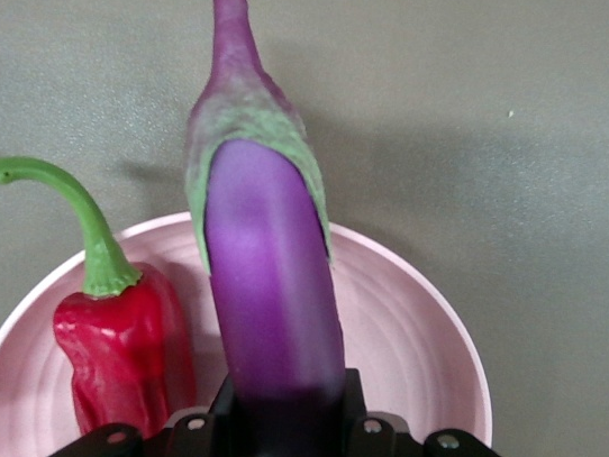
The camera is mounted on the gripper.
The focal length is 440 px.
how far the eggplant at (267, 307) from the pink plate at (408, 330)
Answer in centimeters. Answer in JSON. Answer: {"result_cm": 8.8}
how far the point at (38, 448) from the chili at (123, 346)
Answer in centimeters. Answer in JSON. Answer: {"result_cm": 8.0}
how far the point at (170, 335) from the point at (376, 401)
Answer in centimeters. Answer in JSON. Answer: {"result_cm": 9.5}
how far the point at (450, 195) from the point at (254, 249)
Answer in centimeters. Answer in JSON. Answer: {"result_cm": 10.6}
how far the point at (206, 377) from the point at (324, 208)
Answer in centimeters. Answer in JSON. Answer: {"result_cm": 10.9}
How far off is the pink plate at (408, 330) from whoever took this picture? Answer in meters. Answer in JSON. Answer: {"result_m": 0.178}
